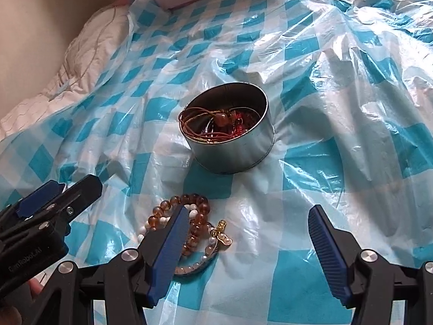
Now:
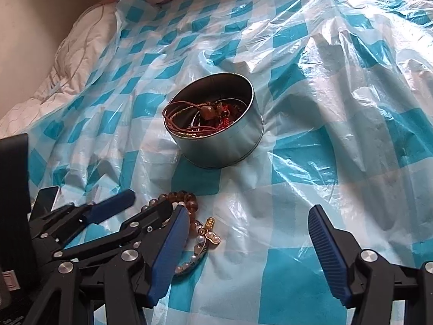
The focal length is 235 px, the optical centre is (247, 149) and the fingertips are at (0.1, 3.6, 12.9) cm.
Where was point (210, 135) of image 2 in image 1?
[224, 142]
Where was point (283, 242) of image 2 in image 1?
[293, 244]
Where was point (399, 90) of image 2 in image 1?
[404, 105]
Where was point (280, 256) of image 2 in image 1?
[290, 257]
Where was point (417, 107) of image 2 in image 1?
[421, 122]
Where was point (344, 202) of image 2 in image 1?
[351, 209]
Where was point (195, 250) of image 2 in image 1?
[206, 251]
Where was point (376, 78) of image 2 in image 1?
[383, 94]
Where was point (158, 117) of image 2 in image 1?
[171, 121]
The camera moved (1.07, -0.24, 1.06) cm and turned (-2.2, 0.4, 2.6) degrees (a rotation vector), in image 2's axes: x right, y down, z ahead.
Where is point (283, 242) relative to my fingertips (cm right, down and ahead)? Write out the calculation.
In image 1: (293, 244)
Lens distortion: too large to triangulate
Depth by eye ≈ 15.8 cm
Right of the camera ≈ 2.6 cm
Down from the camera ≈ 6.7 cm
Offset = (right, down, depth) - fingertips = (2.6, 6.7, 15.8) - (0.1, 3.6, 12.9) = (2.5, 3.1, 2.9) cm
Would the fingertips close on that exact spot? no
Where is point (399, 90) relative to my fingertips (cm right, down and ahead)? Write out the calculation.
In image 1: (404, 105)
Lens distortion: too large to triangulate
Depth by eye ≈ 17.3 cm
Right of the camera ≈ 13.7 cm
Down from the camera ≈ -5.4 cm
Offset = (right, down, depth) - fingertips = (13.7, -5.4, 17.3) - (0.1, 3.6, 12.9) = (13.6, -9.0, 4.4) cm
Would the fingertips close on that exact spot? no
